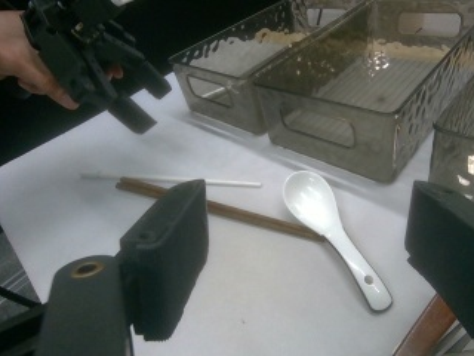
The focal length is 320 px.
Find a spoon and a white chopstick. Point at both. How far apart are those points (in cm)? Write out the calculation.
Spoon: at (307, 193), depth ≈ 28.8 cm
White chopstick: at (88, 174), depth ≈ 39.9 cm
Gap in the image plane ≈ 26.3 cm
Depth gap = 39.9 - 28.8 = 11.1 cm
Distance = √(gap in the image plane² + depth gap²) = √(26.3² + 11.1²) = 28.5 cm
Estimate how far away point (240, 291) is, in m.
0.244
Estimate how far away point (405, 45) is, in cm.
45.5
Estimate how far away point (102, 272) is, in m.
0.065
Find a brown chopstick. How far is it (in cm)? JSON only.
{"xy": [129, 184], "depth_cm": 36.1}
